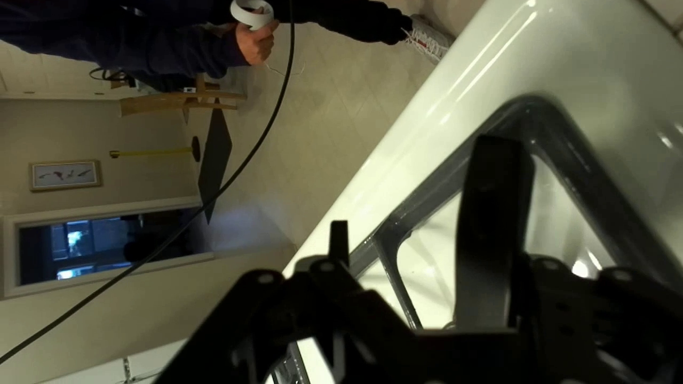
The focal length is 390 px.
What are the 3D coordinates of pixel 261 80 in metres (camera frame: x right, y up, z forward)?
(-0.611, 0.838, 2.882)

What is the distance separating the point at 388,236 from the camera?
27.8 centimetres

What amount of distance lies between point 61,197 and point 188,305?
3254 millimetres

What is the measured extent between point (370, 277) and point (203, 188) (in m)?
4.936

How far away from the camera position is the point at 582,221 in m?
0.165

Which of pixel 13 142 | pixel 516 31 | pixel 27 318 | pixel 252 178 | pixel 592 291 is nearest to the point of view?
pixel 592 291

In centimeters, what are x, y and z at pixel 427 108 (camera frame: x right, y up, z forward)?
(5.0, 5.1, 23.4)

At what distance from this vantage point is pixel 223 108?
3.408 metres

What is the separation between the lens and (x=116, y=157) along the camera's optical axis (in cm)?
486.2

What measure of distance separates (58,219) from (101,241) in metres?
0.487

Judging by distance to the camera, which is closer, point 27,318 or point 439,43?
point 439,43

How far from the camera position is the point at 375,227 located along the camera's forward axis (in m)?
0.290

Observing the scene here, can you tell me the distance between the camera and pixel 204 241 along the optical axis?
5268mm

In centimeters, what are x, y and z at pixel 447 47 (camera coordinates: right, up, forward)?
(34.2, 48.9, 130.0)

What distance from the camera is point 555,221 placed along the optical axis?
0.175m

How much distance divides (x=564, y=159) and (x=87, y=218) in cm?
532.3

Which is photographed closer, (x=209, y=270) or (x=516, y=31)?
(x=516, y=31)

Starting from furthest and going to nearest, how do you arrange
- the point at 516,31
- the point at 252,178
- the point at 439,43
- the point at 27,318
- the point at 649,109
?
the point at 252,178 > the point at 27,318 > the point at 439,43 > the point at 516,31 > the point at 649,109

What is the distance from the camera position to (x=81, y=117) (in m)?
4.911

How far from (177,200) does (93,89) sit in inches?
69.62

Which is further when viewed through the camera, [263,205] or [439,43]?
[263,205]

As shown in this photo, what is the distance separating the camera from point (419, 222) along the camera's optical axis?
252mm

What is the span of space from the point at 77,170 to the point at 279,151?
3296 millimetres
